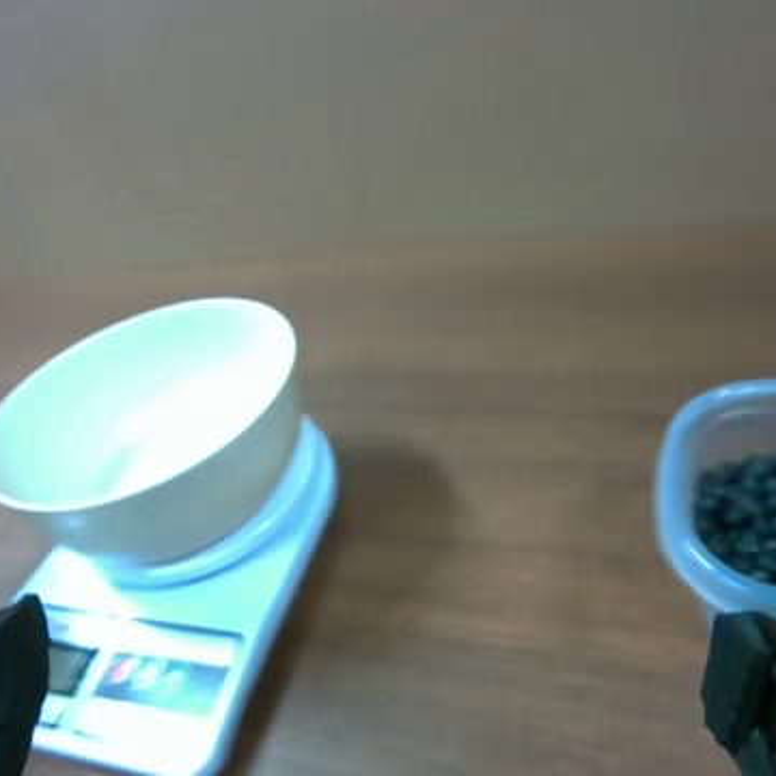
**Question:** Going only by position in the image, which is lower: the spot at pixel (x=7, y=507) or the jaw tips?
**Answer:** The jaw tips.

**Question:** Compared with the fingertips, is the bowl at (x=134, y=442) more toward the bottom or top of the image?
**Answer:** Top.

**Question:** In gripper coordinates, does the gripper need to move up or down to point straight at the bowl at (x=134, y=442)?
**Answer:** Down.

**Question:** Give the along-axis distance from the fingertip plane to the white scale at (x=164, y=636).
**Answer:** 17.7 cm.

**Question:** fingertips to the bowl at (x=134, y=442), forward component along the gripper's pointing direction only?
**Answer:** 29.3 cm.

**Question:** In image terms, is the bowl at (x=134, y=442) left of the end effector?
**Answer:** Yes.

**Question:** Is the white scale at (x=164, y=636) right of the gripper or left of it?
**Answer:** Left.

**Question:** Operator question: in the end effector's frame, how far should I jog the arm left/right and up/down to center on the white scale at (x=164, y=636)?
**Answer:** Left: 10.7 cm and down: 17.2 cm.

